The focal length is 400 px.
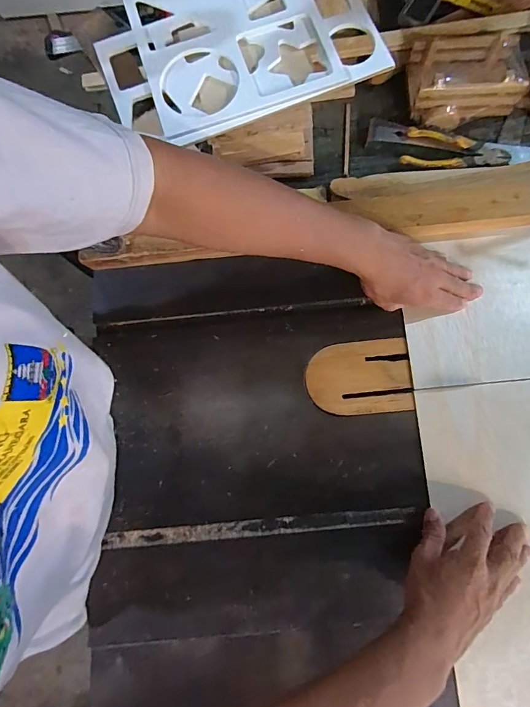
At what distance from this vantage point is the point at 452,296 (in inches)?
19.08

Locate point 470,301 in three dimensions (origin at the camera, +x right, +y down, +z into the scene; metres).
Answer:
(0.273, -0.071, 0.502)

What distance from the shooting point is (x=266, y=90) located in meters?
0.407

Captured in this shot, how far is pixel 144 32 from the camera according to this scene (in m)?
0.438

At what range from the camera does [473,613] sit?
408 millimetres

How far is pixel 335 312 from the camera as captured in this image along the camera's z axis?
1.742 feet

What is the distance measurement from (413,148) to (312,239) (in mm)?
284

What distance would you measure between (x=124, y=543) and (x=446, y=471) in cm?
40.6

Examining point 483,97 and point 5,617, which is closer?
point 5,617

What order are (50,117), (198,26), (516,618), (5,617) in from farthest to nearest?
1. (516,618)
2. (198,26)
3. (5,617)
4. (50,117)

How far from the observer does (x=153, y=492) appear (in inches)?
21.03

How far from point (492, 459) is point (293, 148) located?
0.473 m

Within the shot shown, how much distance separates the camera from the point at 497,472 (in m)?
0.488

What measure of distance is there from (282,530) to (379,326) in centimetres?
28.2

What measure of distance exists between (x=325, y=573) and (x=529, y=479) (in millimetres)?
271

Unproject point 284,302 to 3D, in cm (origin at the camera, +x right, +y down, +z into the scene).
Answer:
(3.0, -7.4, 54.5)

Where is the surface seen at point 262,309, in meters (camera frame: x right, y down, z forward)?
(0.001, -0.065, 0.550)

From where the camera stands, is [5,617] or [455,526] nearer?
[5,617]

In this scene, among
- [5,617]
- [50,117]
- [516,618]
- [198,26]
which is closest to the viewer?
[50,117]

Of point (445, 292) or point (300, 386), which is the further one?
point (300, 386)

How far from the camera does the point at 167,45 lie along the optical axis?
1.412ft

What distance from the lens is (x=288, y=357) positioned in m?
0.529

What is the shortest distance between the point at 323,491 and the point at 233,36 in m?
0.540
